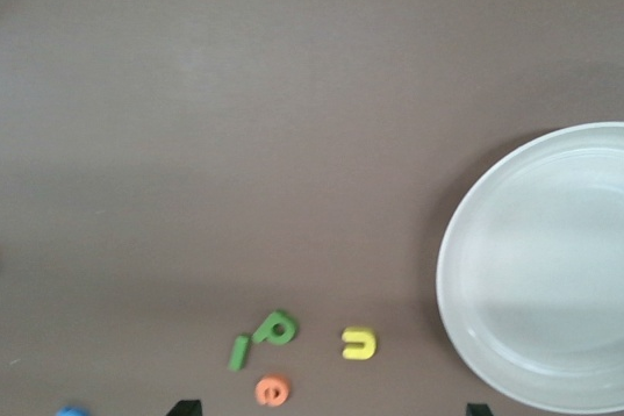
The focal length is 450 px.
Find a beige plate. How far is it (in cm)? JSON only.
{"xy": [590, 266], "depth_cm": 30.8}
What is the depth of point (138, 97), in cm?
31.9
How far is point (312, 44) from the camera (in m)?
0.29
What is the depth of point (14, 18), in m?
0.32
